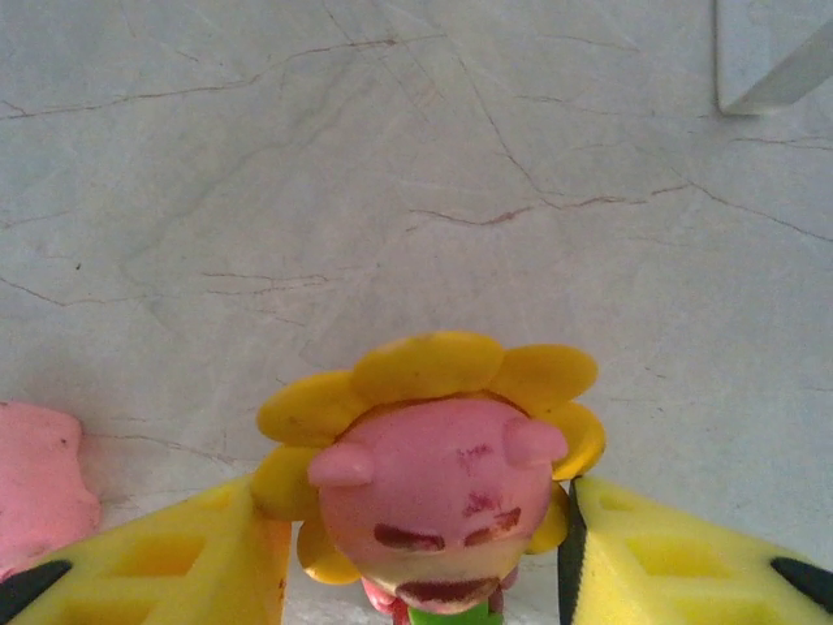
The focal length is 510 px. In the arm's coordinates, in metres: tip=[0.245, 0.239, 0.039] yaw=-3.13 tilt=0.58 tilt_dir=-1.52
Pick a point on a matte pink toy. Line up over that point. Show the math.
Matte pink toy: pixel (38, 483)
Spot straight below the gripper: (418, 507)
Error right in the image: about -0.079 m
Error up in the image: about 0.002 m
Image right, in the arm's axes = (cos(yaw), sin(yaw)) = (cos(-3.13), sin(-3.13)) = (-1.000, -0.012)
Image up, in the arm's axes = (-sin(yaw), cos(yaw)) = (0.012, -1.000)
Move = error right * image right + error up * image up = -0.079 * (-1.000, -0.012) + 0.002 * (0.012, -1.000) = (0.079, -0.001) m
Goal = tip + move = (0.245, 0.239) + (0.079, -0.001) = (0.324, 0.238) m
Length of the move = sqrt(0.079^2 + (-0.001)^2) = 0.079 m
Lined up to begin with (within 0.02 m)? 0.079 >= 0.02, so no
